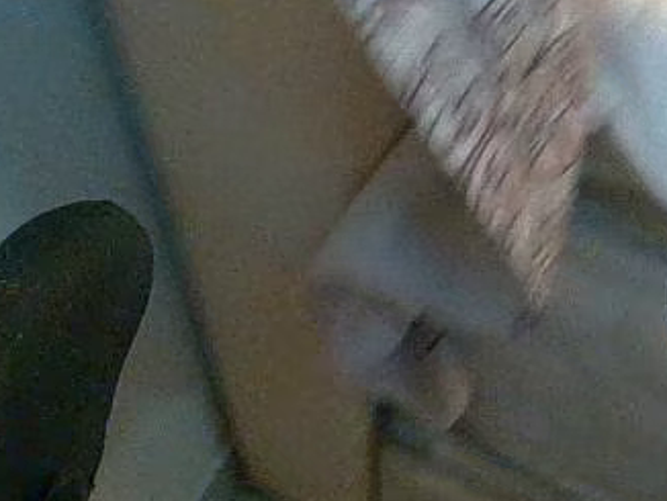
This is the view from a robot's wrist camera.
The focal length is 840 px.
Prompt: How much distance separates the camera from pixel column 1, row 410? Tell me briefly.
Response: It's 0.066 meters away.

Prompt: Tell me which of pixel column 514, row 262 and pixel column 547, row 410 is more distant from the lens. Tell me briefly.
Response: The farther one is pixel column 547, row 410.

Prompt: Let me know the depth of pixel column 408, row 250. Tell me briefly.
Response: Pixel column 408, row 250 sits about 0.292 meters away.

